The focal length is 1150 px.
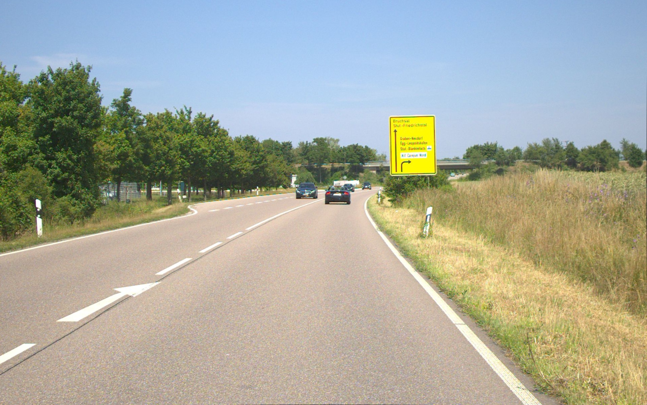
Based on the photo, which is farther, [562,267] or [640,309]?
[562,267]

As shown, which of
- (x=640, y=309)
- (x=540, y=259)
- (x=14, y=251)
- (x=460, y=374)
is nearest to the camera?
(x=460, y=374)

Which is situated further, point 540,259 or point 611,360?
point 540,259

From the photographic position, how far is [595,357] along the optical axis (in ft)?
32.8

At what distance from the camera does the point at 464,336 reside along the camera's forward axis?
11.5m

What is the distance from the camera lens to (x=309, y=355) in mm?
10130

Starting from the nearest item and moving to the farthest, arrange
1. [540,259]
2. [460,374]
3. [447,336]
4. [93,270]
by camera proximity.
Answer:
[460,374] → [447,336] → [93,270] → [540,259]

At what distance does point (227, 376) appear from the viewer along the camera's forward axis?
899 centimetres

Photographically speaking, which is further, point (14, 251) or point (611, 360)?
point (14, 251)

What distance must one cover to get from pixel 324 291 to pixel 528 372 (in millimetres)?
7043

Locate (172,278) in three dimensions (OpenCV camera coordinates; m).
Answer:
(-2.30, 1.24, 17.86)

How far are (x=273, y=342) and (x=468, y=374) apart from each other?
236 cm

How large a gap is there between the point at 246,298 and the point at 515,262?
28.5ft

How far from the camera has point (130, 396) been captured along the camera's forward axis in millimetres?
8238

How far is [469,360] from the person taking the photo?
32.7ft

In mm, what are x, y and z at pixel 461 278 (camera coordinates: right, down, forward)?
(2108, 1197, 17418)

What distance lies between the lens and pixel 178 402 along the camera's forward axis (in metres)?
7.96

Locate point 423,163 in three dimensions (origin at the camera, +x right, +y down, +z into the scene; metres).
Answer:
(6.07, -2.04, 68.64)

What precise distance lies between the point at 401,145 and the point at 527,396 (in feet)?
199

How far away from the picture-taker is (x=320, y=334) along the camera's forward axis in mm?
11622

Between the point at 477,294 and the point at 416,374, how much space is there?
19.3 feet

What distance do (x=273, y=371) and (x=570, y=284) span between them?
398 inches

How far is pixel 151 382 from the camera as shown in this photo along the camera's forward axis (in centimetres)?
879
